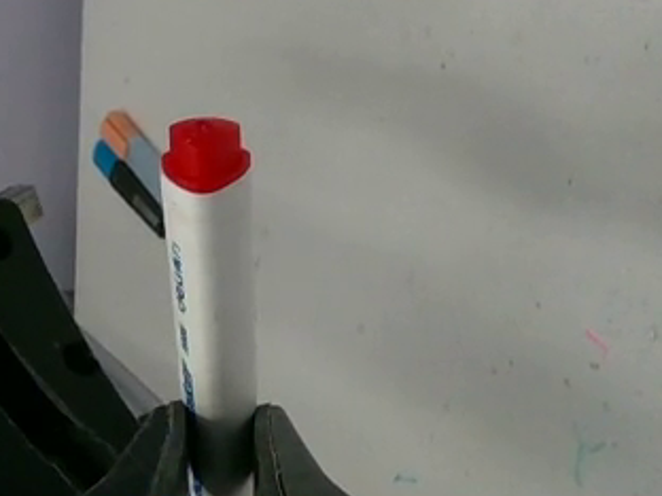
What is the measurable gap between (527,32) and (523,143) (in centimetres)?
4.4

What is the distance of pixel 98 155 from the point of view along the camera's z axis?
2.051 feet

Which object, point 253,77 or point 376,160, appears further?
point 253,77

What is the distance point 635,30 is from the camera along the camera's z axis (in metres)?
0.316

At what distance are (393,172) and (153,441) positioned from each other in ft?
1.001

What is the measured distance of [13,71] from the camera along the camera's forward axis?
67.8 cm

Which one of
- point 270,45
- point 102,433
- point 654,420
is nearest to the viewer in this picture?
point 102,433

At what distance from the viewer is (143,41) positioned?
0.585m

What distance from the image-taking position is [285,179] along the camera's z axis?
1.576 feet

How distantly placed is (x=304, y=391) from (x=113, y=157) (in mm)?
239

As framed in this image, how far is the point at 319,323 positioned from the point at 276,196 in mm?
79

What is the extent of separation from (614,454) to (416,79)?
184 millimetres

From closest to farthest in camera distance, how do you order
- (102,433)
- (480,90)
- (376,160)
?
(102,433), (480,90), (376,160)

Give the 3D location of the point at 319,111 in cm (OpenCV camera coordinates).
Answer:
(-0.7, -7.3, 45.2)

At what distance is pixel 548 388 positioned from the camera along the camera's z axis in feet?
1.191

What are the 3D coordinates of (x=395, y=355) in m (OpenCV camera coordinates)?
(0.032, 0.054, 0.430)

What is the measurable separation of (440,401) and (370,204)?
10.4 centimetres

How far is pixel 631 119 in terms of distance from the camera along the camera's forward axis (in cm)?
32.2

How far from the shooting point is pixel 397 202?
1.367ft

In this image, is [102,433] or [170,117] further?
[170,117]

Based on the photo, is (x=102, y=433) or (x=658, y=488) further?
(x=658, y=488)

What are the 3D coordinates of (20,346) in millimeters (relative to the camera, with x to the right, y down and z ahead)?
(-69, 22, 177)

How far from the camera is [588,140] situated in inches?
13.20
